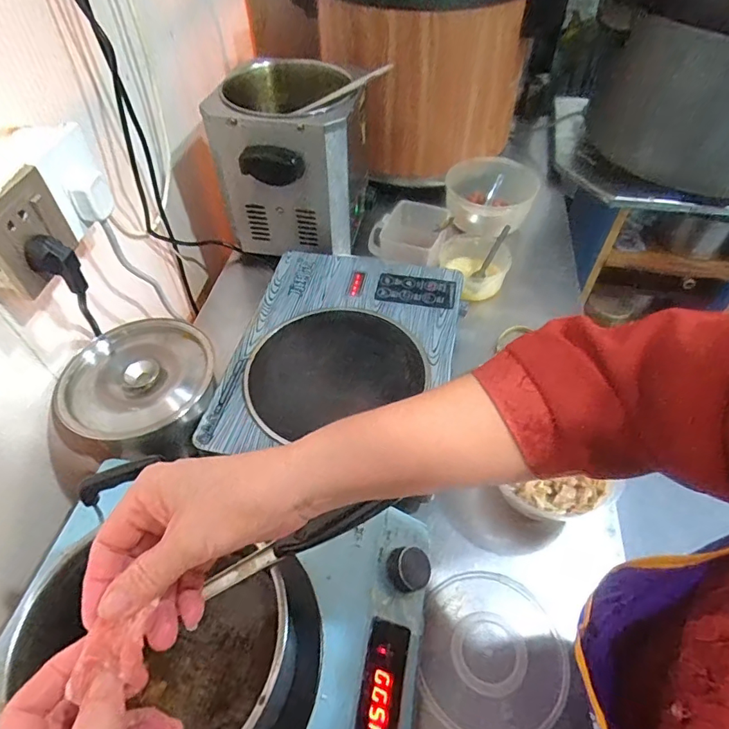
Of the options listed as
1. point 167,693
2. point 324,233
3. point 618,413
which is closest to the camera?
point 618,413

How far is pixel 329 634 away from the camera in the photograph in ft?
1.401

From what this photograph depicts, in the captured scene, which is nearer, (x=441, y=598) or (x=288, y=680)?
(x=288, y=680)

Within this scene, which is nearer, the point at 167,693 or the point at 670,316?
the point at 670,316

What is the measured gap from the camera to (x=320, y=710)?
15.44 inches

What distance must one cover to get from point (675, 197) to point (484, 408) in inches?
35.90

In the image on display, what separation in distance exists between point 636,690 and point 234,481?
31.2cm

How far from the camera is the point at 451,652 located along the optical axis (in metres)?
0.470

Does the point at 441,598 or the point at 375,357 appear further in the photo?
the point at 375,357

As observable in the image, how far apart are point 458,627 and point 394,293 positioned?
43.5 cm

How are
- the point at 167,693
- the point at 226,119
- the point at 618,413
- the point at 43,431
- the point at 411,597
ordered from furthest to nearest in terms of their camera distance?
the point at 226,119 → the point at 43,431 → the point at 411,597 → the point at 167,693 → the point at 618,413

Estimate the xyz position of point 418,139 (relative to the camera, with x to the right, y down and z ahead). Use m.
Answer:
(0.111, -0.466, 1.011)

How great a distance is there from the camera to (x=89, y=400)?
56.6 cm

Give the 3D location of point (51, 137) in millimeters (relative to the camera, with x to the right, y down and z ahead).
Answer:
(-311, -225, 486)

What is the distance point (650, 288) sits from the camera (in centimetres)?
116.6

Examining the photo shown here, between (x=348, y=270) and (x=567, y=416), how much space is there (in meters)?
0.539

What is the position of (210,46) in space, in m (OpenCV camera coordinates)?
(-0.327, -0.676, 1.038)

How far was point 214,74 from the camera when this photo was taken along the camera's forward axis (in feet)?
3.427

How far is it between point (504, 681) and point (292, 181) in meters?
0.690

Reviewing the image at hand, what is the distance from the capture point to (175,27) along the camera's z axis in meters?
0.856

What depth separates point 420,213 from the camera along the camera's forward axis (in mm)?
842

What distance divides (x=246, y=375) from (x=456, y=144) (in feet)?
2.388

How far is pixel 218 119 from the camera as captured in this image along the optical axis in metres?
0.697
